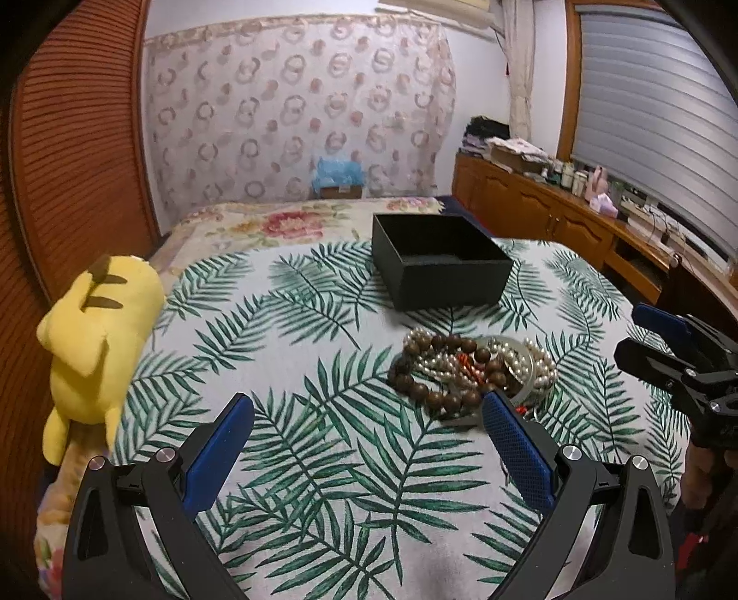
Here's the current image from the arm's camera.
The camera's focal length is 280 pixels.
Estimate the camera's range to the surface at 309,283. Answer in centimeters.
approximately 31.6 centimeters
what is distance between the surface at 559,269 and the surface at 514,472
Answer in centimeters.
approximately 42.6 centimeters
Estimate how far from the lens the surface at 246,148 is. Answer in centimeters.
approximately 162.9 centimeters
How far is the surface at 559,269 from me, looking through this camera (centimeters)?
approximately 38.6 centimeters
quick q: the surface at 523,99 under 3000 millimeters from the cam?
yes
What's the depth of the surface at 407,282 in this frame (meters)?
approximately 0.260 meters
